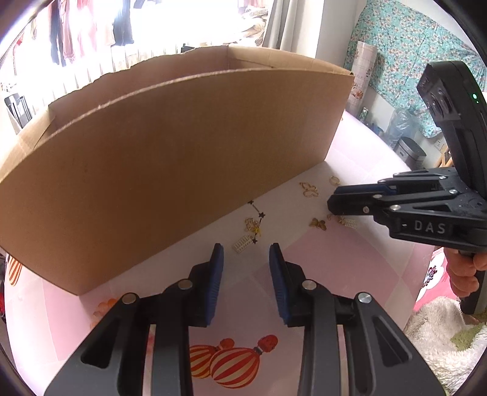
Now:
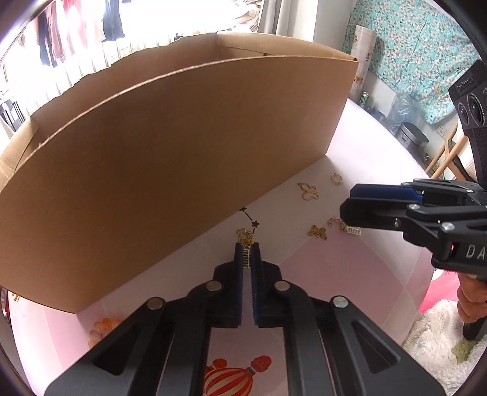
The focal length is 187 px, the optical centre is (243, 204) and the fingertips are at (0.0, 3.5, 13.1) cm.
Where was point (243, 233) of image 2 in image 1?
[251, 222]
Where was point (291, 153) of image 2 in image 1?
[292, 157]
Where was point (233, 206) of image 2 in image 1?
[239, 199]
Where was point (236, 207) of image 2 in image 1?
[244, 201]
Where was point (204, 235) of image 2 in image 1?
[214, 227]
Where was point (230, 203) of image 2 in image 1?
[235, 197]
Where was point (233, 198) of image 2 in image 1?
[238, 193]
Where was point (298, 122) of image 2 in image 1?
[300, 131]
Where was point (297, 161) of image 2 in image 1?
[298, 163]
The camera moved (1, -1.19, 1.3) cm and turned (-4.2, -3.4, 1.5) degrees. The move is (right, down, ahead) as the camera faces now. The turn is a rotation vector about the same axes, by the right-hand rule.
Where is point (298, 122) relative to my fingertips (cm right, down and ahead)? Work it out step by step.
Match in image 1: (300, 131)
Lens distortion: too large to triangulate
Estimated depth ~ 11.4 cm
Right of the camera ~ 3.7 cm
Down from the camera ~ -5.5 cm
Offset = (right, down, depth) - fingertips = (3.7, -5.5, 11.4) - (0.0, 3.5, 13.1) = (3.7, -9.0, -1.7) cm
Would the fingertips close on that exact spot? no
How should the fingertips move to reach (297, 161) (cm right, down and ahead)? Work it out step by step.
Match in image 1: (298, 163)
Lens distortion: too large to triangulate
Estimated depth ~ 15.6 cm
Right of the camera ~ 4.8 cm
Down from the camera ~ -3.8 cm
Offset = (right, down, depth) - fingertips = (4.8, -3.8, 15.6) - (0.0, 3.5, 13.1) = (4.8, -7.3, 2.5) cm
Would the fingertips close on that exact spot? no
